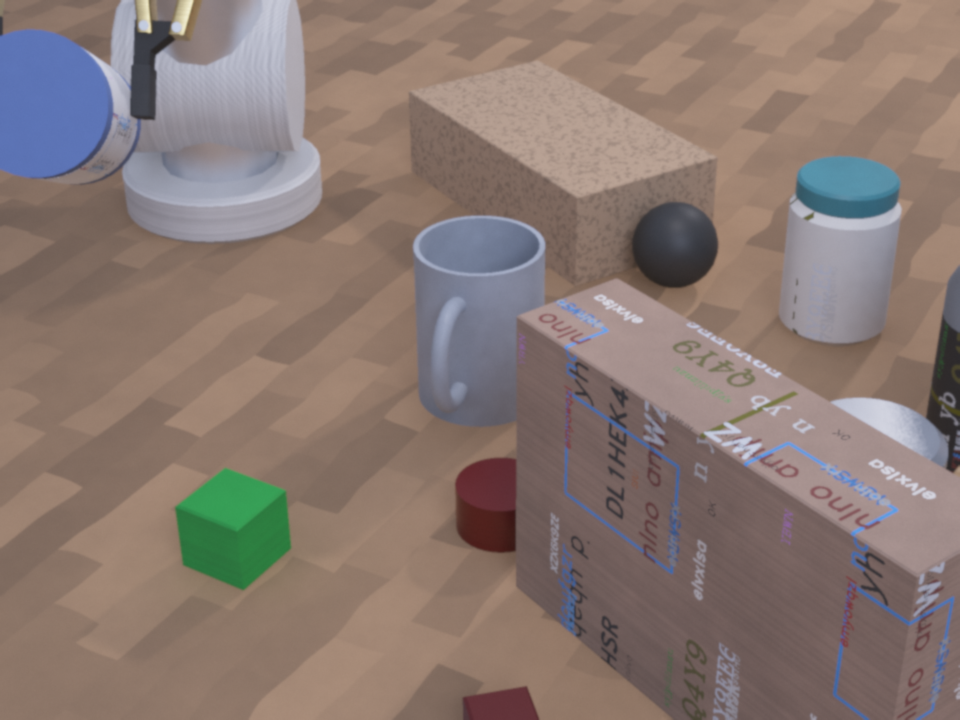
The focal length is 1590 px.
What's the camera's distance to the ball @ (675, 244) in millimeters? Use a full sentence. The ball @ (675, 244) has a depth from the camera of 1022 mm.
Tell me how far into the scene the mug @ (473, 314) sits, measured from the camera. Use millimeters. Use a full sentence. The z-distance from the camera to the mug @ (473, 314) is 881 mm.
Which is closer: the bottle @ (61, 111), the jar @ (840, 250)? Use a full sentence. Of the bottle @ (61, 111) and the jar @ (840, 250), the one in front from the camera's view is the bottle.
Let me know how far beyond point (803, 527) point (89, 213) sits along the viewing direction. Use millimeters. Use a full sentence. The extra depth of point (89, 213) over point (803, 527) is 569 mm.
